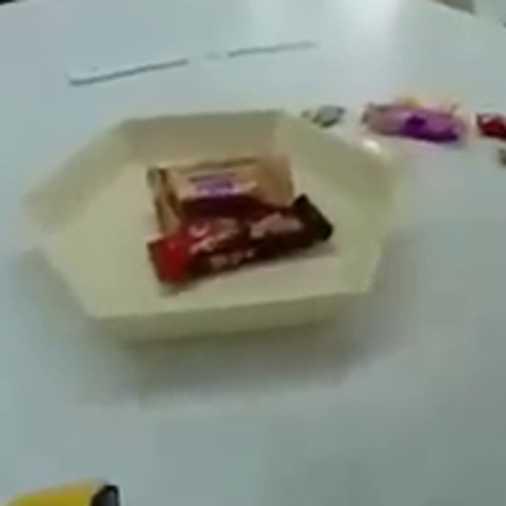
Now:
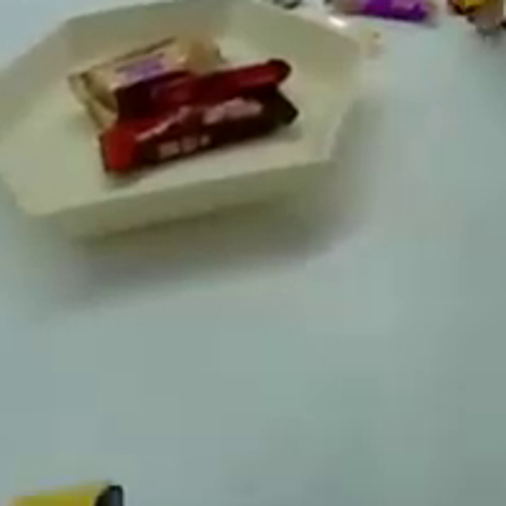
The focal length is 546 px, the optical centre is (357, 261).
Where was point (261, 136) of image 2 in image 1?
[301, 250]
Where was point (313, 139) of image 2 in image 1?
[351, 261]
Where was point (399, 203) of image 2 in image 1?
[429, 324]
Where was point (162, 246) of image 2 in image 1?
[209, 353]
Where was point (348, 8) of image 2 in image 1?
[384, 129]
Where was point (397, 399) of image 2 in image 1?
[421, 505]
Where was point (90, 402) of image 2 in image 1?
[139, 491]
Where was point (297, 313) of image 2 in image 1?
[333, 424]
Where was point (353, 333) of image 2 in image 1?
[384, 445]
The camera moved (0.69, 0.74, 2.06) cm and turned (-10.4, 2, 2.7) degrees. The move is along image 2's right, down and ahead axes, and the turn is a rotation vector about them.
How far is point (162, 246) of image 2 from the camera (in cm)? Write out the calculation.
In image 1: (209, 353)
Lens distortion: too large to triangulate
Depth ~ 20.6 cm
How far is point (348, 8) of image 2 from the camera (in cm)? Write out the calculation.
In image 1: (384, 129)
Lens distortion: too large to triangulate
Depth ~ 37.5 cm
